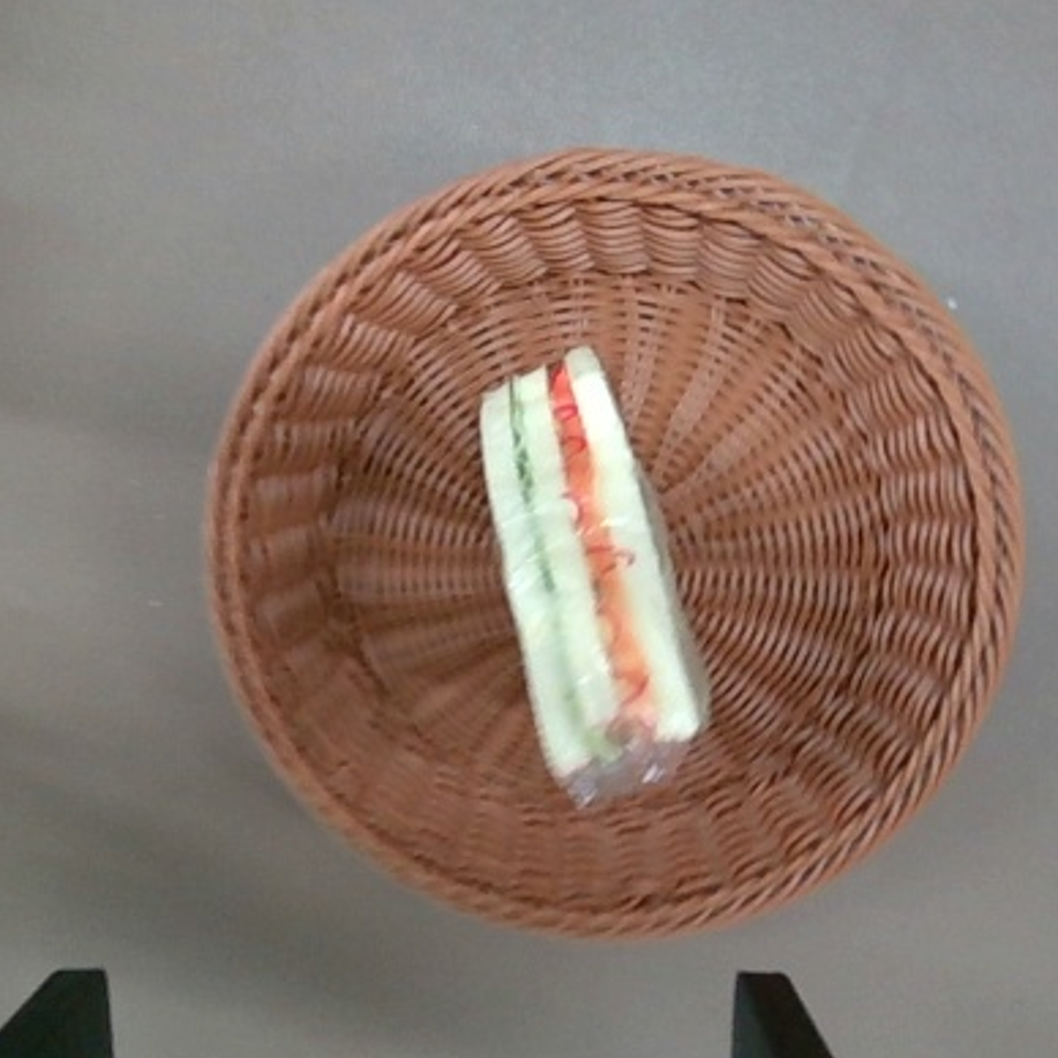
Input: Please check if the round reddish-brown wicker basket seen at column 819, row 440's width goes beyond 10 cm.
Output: yes
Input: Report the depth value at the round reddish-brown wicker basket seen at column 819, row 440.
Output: 39.7 cm
